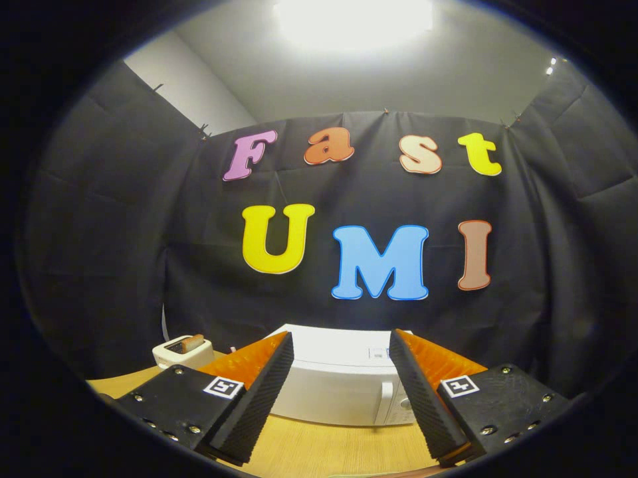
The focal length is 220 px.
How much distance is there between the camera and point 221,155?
0.991 metres

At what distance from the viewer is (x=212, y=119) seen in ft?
5.033

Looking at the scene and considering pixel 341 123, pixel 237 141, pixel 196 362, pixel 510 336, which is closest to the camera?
pixel 196 362

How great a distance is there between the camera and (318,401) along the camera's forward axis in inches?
13.53

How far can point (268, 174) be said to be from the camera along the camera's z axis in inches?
35.17

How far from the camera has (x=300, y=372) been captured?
0.361m

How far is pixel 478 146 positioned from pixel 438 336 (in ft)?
3.105

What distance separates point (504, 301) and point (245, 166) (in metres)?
1.277

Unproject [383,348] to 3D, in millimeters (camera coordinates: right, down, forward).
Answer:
(140, 287, 418)

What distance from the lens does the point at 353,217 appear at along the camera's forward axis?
0.751m

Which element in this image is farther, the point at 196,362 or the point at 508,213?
the point at 508,213

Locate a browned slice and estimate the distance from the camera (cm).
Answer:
[193,342], 48.8 cm

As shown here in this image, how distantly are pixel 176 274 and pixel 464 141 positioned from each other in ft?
4.913

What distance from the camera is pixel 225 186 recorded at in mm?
924

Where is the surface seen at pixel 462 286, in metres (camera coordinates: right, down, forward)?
(0.490, 0.186, 0.616)

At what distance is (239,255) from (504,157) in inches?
49.94

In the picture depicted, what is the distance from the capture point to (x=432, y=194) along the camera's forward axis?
0.705 m

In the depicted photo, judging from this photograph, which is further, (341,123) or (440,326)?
(341,123)
